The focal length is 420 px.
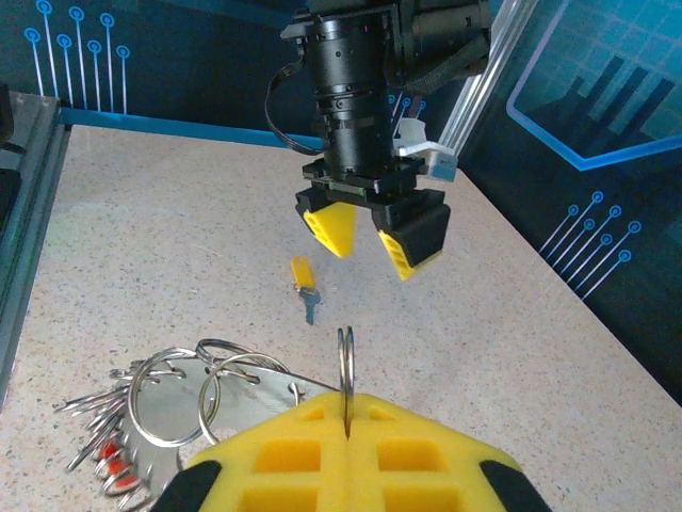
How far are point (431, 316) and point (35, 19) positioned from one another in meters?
0.656

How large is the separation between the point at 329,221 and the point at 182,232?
7.98 inches

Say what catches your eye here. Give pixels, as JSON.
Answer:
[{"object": "keyring", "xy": [161, 410]}, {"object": "small ring", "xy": [346, 357]}]

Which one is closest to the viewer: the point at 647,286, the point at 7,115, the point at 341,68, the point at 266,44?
the point at 341,68

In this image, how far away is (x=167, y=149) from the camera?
2.012 feet

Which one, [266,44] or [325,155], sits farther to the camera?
[266,44]

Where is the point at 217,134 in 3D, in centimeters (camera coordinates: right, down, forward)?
(-21.6, -21.7, 71.9)

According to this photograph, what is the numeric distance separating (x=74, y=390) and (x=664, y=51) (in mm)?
787

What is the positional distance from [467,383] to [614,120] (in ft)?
1.544

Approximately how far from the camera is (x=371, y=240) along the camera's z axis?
59.2 centimetres

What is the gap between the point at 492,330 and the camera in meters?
0.524

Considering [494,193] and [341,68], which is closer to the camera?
[341,68]

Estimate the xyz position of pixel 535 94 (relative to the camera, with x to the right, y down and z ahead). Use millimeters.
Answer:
(348, -299, 746)

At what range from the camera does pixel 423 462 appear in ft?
0.236

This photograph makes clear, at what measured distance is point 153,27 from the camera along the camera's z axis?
1.998ft

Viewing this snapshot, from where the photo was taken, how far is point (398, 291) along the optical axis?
525 millimetres

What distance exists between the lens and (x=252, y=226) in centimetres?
53.7

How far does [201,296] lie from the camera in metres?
0.429
